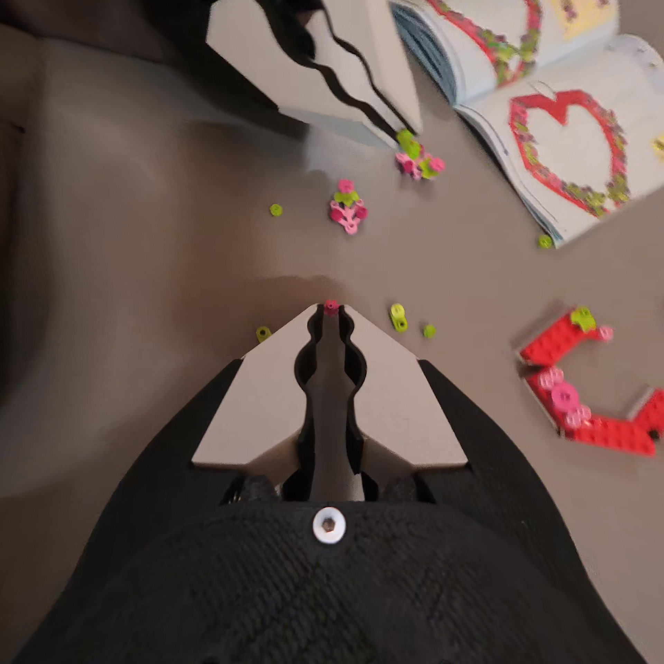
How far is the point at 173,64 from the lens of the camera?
0.626ft

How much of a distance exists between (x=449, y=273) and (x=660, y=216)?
6.76 inches

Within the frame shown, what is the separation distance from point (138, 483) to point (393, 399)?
0.211ft

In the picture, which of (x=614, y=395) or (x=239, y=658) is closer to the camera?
(x=239, y=658)

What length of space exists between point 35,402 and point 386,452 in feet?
0.602

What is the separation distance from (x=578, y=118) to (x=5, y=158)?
0.376 metres

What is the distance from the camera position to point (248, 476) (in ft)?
0.207

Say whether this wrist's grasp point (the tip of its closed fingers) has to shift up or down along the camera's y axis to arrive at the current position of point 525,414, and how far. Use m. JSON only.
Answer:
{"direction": "down", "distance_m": 0.063}

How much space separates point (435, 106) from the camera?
20.4cm

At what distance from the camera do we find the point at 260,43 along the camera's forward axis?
12.1cm

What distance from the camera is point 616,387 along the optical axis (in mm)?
175

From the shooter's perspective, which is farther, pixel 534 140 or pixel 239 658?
pixel 534 140

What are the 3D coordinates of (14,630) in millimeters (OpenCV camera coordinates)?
(-143, 135, 125)

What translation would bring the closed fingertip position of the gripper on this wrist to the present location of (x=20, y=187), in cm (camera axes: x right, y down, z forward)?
(-18.4, -7.2, 1.2)

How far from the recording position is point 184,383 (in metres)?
0.153

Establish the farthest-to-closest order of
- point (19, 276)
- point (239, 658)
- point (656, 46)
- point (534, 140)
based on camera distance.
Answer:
point (656, 46) > point (534, 140) > point (19, 276) > point (239, 658)

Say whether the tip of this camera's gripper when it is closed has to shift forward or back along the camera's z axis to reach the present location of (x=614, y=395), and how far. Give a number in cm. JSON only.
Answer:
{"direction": "forward", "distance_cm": 2.0}

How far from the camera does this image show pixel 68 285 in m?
0.157

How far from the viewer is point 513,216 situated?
0.192 metres

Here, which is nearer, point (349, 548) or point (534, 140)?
point (349, 548)

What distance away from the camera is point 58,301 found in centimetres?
15.5

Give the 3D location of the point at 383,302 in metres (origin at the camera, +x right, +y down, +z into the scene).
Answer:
(0.032, -0.018, 0.172)

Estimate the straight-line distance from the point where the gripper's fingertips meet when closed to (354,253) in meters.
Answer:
0.046

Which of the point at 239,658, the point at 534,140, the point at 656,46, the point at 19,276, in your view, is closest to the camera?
the point at 239,658

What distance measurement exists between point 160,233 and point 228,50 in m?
0.098

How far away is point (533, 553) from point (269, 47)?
0.188 meters

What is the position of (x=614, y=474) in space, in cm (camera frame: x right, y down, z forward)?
(16.7, 8.4, 16.4)
